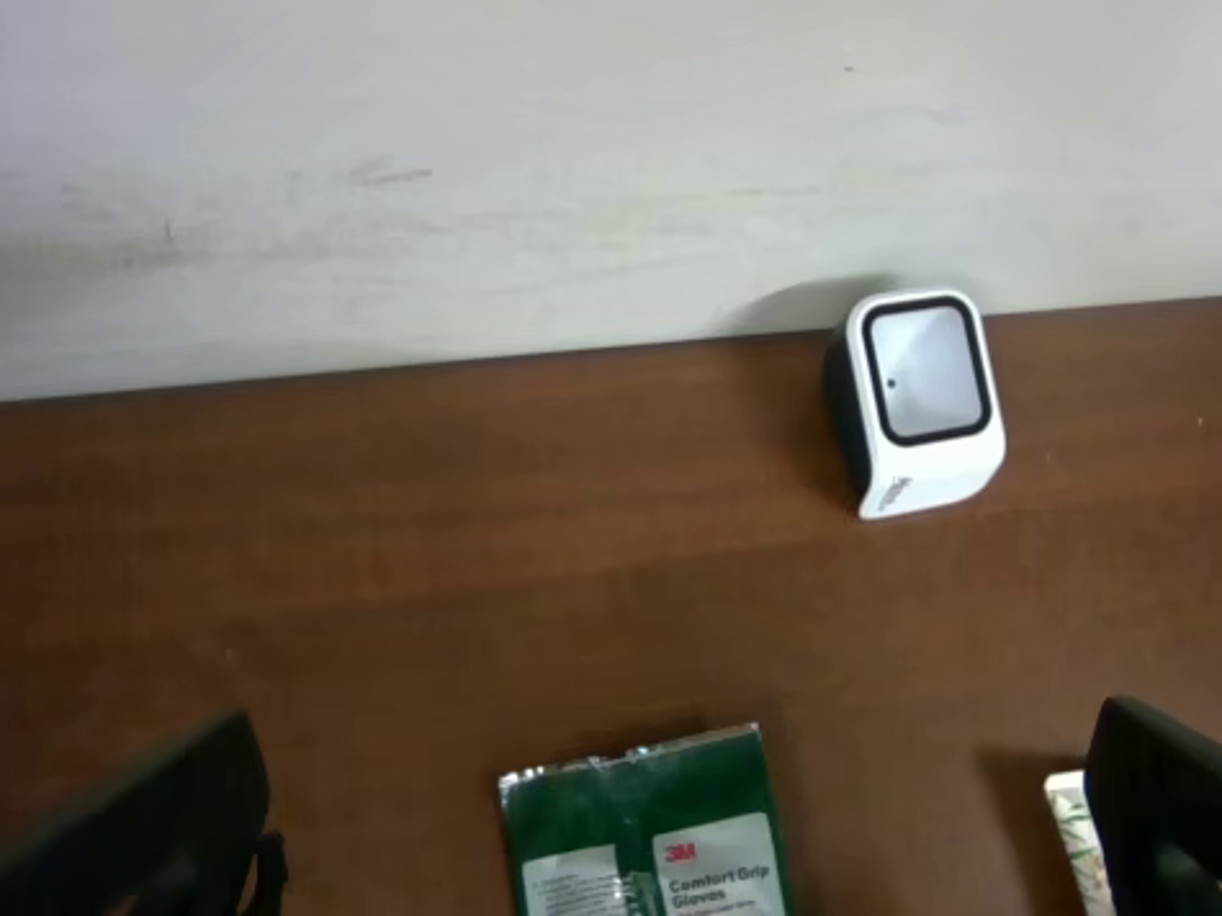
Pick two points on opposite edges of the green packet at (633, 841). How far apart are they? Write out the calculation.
True span ≈ 14.1 cm
Edge pixels: (510, 862), (776, 818)
Span in the image = √((776 - 510)² + (862 - 818)²) = 270 px
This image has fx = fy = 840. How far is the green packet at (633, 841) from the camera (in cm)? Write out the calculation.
Depth = focal length · true span / span in the image = 840 · 14.1 / 270 = 43.9 cm
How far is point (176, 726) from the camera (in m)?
0.44
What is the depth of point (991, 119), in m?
0.42
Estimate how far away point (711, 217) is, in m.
0.46
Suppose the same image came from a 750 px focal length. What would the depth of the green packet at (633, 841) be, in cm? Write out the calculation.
Depth = focal length · true span / span in the image = 750 · 14.1 / 270 = 39.2 cm
